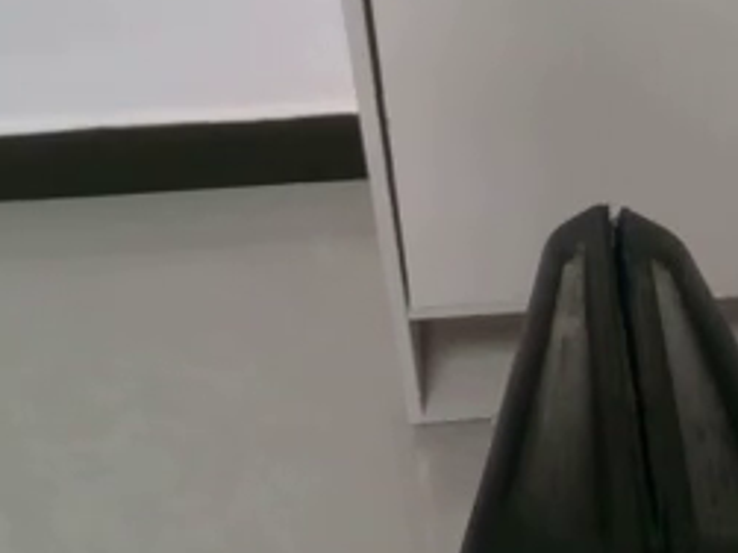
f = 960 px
Input: How far into the scene is point x=89, y=472, counting from the camera? Reply in plain English.
Output: It's 64.3 centimetres away.
Input: How far into the scene is point x=377, y=360, counting from the camera? Reply in plain English.
Output: It's 66.6 centimetres away.
Input: How far into the scene is point x=183, y=36, counting from the camera? Reply in plain English.
Output: It's 66.9 centimetres away.
Input: How far into the scene is point x=398, y=386, counting from the camera? Reply in plain English.
Output: It's 65.2 centimetres away.
